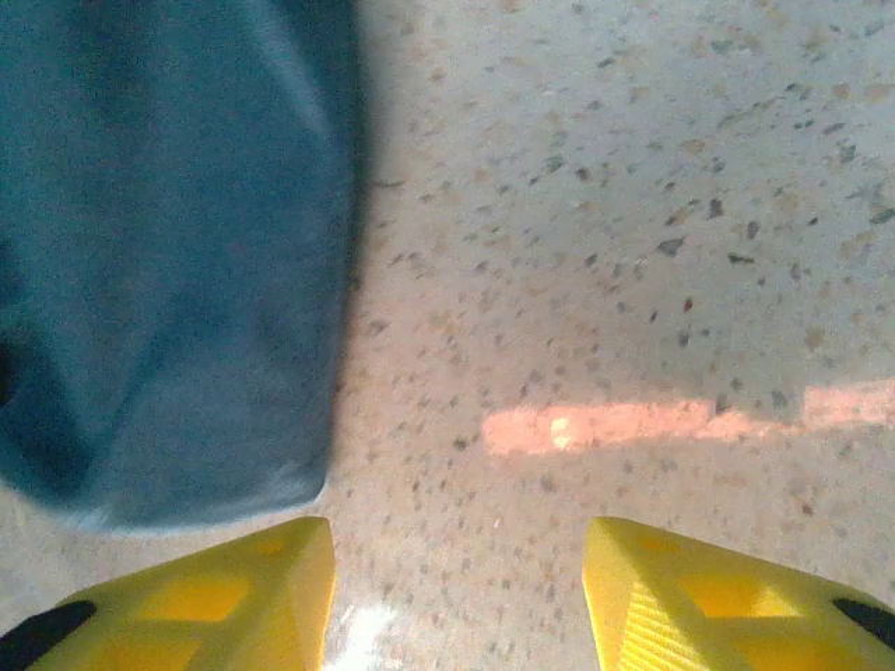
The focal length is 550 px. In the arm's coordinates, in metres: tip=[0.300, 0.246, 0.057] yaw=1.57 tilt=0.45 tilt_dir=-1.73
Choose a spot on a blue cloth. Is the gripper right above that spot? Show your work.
Blue cloth: pixel (178, 136)
Spot straight below the gripper: (536, 424)
Gap right in the picture ≈ -0.084 m
Gap up in the picture ≈ 0.064 m
Picture right, in the arm's axes = (cos(yaw), sin(yaw)) = (cos(1.57), sin(1.57)) = (0.001, 1.000)
Picture up, in the arm's axes = (-sin(yaw), cos(yaw)) = (-1.000, 0.001)
Move = gap right × picture right + gap up × picture up = -0.084 × (0.001, 1.000) + 0.064 × (-1.000, 0.001) = (-0.064, -0.084) m
Goal = tip + move = (0.300, 0.246) + (-0.064, -0.084) = (0.236, 0.162) m
Length of the move = √((-0.064)² + (-0.084)²) = 0.106 m
Lined up (within 0.02 m)? 0.106 ≥ 0.02, so no
